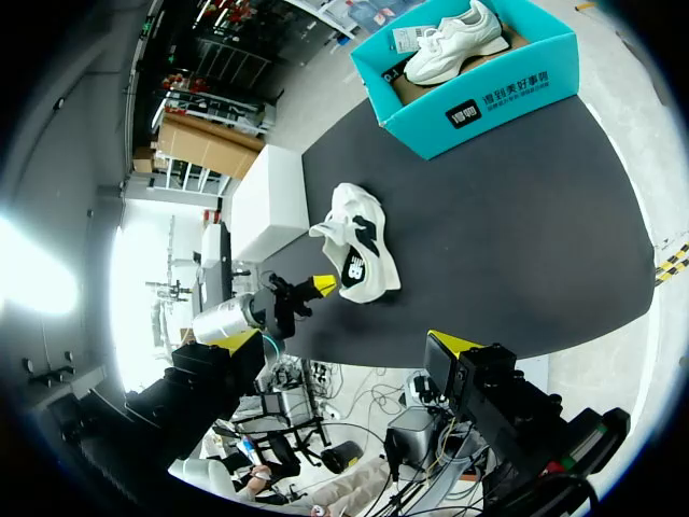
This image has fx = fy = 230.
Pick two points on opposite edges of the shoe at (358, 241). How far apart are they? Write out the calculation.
Real size ≈ 13.5 cm
Edges: (326, 256), (384, 230)
Size in the image = √((384 - 326)² + (256 - 230)²) = 64 px
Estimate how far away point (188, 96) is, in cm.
207.7
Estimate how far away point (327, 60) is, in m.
2.10
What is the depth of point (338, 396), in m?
1.63
